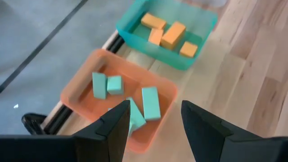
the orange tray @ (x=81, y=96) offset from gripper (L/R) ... 149 millimeters to the left
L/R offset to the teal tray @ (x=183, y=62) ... 63 millimeters to the right
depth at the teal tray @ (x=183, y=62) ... 285 millimeters
